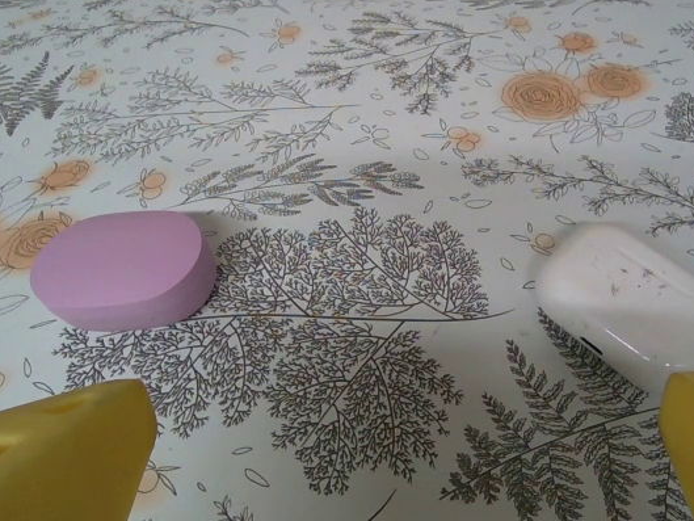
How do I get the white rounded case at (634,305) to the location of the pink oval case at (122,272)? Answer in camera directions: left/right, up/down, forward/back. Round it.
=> 17 cm to the left, 1 cm up, 1 cm forward
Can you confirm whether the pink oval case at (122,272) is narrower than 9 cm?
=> yes
